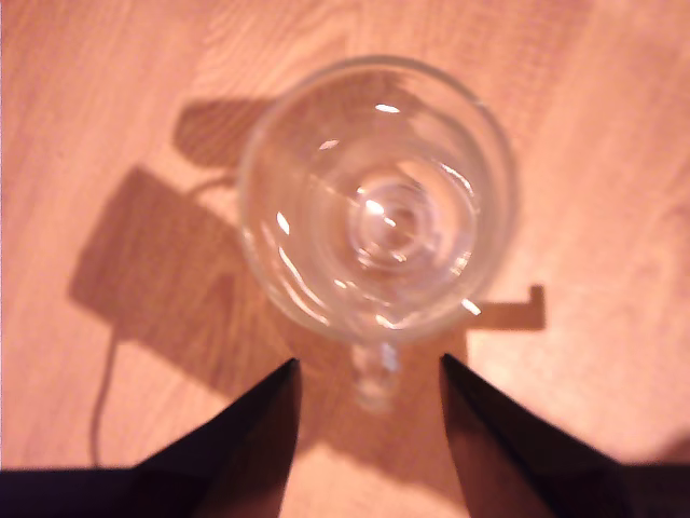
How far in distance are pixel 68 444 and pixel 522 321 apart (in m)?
0.229

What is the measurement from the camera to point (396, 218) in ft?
0.722

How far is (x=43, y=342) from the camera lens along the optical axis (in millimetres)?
248

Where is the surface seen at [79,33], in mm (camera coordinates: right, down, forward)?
(-138, -116, 242)

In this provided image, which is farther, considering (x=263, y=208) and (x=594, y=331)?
(x=263, y=208)

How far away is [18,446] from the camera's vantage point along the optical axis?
251 millimetres

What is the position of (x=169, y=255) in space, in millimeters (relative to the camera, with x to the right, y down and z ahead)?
(-91, -7, 237)

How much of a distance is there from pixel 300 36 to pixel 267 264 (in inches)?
4.20

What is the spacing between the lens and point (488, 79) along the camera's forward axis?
213mm

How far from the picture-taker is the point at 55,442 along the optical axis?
247 millimetres

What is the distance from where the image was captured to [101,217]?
0.242 m

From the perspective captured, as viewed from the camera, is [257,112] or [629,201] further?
[257,112]

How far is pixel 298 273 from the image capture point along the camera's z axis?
227 mm

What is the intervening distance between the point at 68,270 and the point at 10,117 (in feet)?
0.278

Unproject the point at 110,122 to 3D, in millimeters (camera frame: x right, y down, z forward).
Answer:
(-121, -72, 240)

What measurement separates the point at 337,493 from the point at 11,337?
0.183 meters

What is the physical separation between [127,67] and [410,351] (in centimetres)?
19.2

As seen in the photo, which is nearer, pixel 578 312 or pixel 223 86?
pixel 578 312

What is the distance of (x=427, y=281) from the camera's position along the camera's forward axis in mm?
218

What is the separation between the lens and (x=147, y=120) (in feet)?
0.778

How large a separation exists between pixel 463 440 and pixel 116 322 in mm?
193
